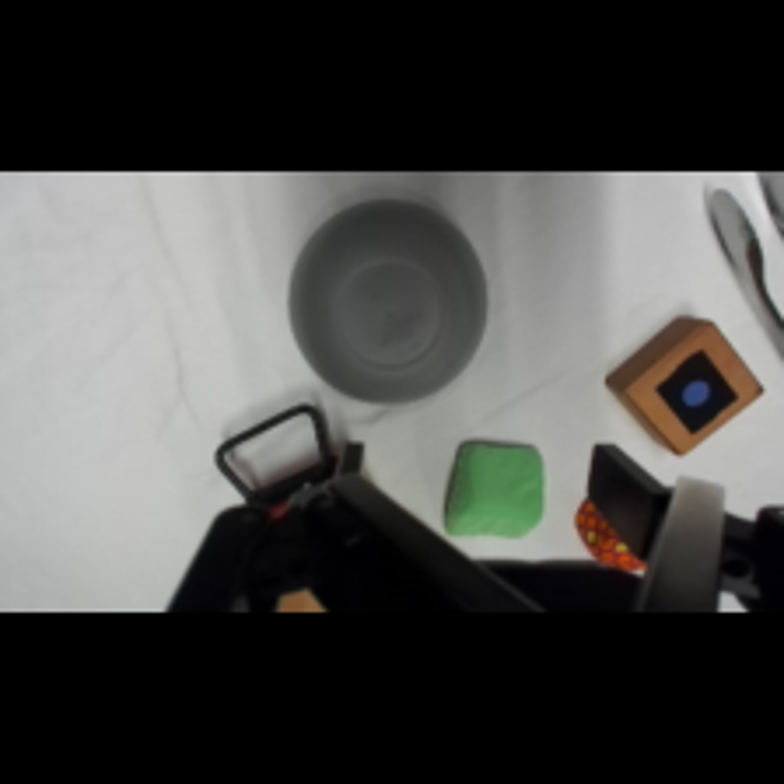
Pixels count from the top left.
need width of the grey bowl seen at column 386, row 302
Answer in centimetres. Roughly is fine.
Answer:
15 centimetres.
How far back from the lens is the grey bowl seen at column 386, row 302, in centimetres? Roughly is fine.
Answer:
31 centimetres.
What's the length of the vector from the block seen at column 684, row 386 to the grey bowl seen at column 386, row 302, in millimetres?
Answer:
265 millimetres.
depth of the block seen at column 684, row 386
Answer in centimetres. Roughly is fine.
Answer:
36 centimetres.
